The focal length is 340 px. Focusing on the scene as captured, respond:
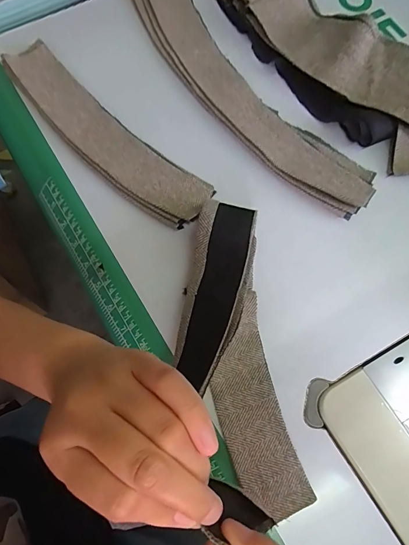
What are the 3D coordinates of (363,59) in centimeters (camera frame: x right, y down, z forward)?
(16.1, -20.4, 39.5)

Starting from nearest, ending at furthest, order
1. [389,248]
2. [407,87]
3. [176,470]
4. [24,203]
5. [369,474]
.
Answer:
1. [176,470]
2. [369,474]
3. [389,248]
4. [407,87]
5. [24,203]

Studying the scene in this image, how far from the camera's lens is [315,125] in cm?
39.5

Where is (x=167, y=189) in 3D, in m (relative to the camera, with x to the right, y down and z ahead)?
(-0.036, -0.072, 0.354)

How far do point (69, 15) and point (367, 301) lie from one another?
47.1cm

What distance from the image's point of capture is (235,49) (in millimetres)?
445

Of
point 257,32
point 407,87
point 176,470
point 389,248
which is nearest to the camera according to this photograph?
point 176,470

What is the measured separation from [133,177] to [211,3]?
265 millimetres

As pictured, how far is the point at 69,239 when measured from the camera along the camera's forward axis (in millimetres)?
352

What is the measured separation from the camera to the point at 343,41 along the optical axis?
402mm

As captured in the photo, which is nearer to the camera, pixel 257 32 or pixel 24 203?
pixel 257 32

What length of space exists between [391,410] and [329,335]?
80mm

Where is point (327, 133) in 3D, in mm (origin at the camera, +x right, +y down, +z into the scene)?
(127, -134, 391)

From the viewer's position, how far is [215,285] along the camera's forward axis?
284 mm

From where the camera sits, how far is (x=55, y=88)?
1.343 feet

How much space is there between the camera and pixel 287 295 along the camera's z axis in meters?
0.312

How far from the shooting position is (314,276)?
0.322m

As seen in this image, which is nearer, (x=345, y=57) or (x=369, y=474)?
(x=369, y=474)

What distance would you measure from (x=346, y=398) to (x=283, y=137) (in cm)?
26.6

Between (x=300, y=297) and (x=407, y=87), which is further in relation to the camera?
(x=407, y=87)

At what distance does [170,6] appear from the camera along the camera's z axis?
458 mm

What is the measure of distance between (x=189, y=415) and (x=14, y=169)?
142.3 centimetres

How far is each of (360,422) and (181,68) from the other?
40.0 cm
